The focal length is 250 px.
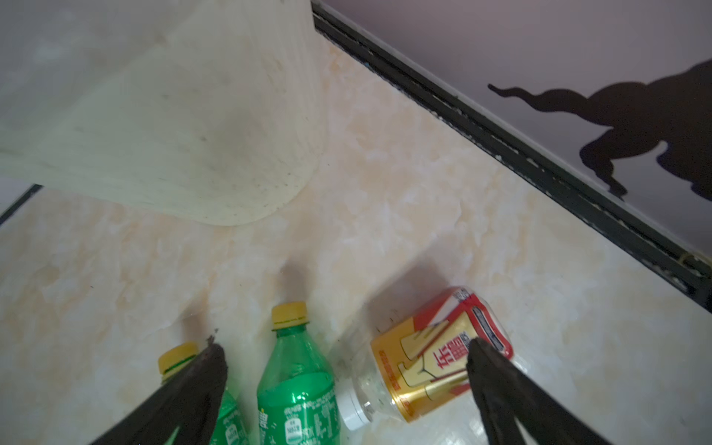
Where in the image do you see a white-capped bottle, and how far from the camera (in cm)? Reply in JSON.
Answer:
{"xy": [431, 370], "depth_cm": 17.9}

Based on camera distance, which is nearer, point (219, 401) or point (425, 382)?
point (219, 401)

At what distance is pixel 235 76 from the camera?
12.1 centimetres

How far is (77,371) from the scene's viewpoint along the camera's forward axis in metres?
0.258

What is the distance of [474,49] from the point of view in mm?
276

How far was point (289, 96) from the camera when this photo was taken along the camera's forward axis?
0.554 feet

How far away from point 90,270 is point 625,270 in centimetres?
54.6

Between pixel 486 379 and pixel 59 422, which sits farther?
pixel 59 422

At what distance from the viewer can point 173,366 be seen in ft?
0.682

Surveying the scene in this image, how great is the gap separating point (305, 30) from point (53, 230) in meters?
0.381

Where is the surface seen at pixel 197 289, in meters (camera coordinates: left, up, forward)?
(0.157, -0.077, 0.264)

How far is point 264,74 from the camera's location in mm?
137

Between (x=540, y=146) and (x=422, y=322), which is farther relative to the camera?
(x=540, y=146)

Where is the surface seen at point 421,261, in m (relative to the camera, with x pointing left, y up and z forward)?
(-0.075, -0.046, 0.247)

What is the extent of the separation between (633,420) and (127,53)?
0.383 m

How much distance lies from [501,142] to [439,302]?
197 millimetres

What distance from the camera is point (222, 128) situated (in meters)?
0.136

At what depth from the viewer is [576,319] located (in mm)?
221
